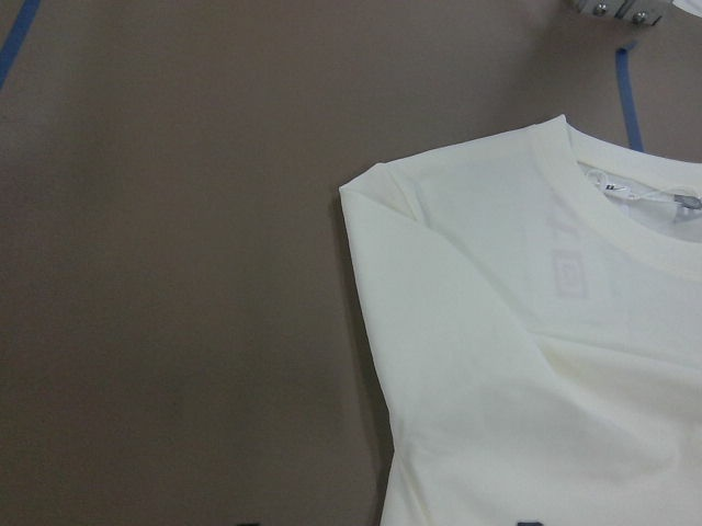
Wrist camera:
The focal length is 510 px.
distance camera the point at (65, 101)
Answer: ~28.8 cm
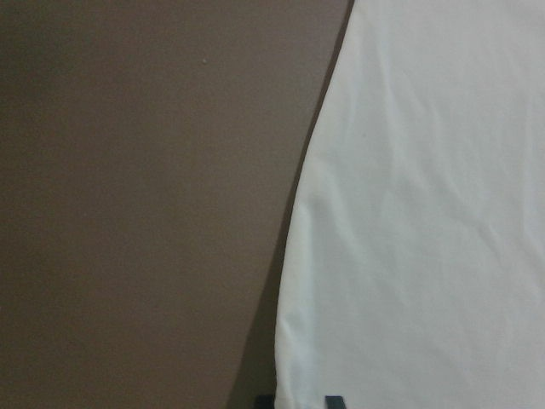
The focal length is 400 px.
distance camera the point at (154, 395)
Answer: ~14.4 cm
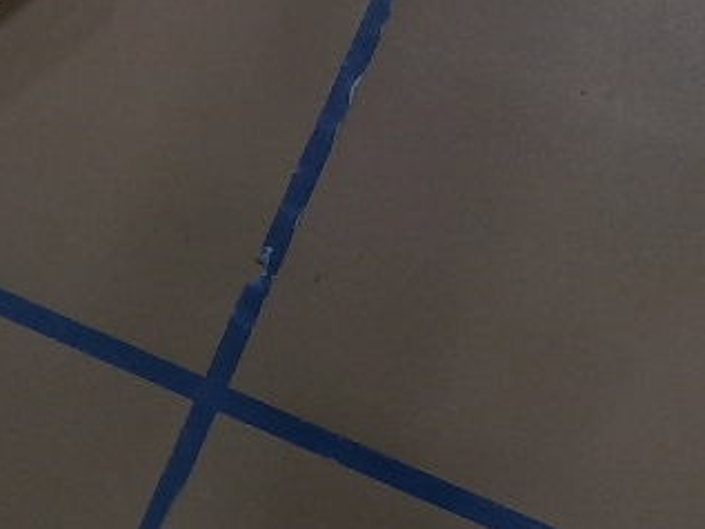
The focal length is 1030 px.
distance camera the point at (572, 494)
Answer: ~39.5 cm
